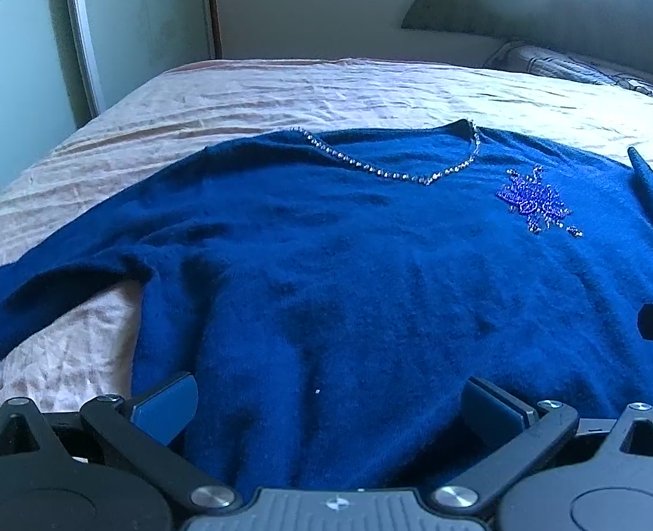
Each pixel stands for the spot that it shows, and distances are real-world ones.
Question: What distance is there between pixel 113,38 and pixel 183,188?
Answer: 876mm

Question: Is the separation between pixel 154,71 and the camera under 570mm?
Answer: no

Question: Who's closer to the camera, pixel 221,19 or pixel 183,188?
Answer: pixel 183,188

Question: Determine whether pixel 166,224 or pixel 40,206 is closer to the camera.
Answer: pixel 166,224

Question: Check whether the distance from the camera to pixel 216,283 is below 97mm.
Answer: no

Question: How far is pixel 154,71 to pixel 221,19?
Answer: 497mm

